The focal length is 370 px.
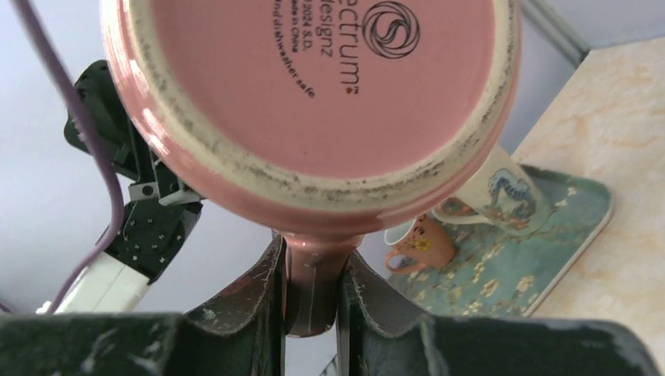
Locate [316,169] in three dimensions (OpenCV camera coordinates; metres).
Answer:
(-0.003, -0.003, 0.071)

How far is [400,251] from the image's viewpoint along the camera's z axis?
621mm

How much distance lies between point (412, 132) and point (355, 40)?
2.1 cm

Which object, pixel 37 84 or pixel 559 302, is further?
pixel 37 84

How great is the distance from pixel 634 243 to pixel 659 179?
0.086 metres

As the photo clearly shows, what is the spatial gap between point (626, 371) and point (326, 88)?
0.196 ft

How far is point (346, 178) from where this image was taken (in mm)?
72

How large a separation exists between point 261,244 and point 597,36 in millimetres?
705

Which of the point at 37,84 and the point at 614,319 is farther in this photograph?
the point at 37,84

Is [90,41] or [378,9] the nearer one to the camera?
[378,9]

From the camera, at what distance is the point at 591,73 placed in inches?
24.63

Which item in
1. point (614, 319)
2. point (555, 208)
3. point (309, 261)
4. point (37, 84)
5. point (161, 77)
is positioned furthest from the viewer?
point (37, 84)

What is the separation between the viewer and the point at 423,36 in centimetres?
7.7

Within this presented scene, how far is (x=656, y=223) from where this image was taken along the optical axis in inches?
15.72

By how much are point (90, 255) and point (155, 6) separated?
301 millimetres

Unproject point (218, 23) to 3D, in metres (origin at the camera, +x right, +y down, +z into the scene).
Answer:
(-0.022, -0.032, 0.072)

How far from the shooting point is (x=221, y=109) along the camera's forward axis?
0.070 metres

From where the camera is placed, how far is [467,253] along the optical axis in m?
0.607

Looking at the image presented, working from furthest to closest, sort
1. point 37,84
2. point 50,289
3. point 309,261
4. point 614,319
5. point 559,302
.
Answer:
point 50,289 > point 37,84 > point 559,302 > point 614,319 > point 309,261

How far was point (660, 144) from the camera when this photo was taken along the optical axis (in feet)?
1.472

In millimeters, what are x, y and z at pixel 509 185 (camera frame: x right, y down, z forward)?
(231, -4, 485)

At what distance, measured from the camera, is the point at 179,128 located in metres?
0.068

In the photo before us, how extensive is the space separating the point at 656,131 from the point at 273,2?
1.881 feet
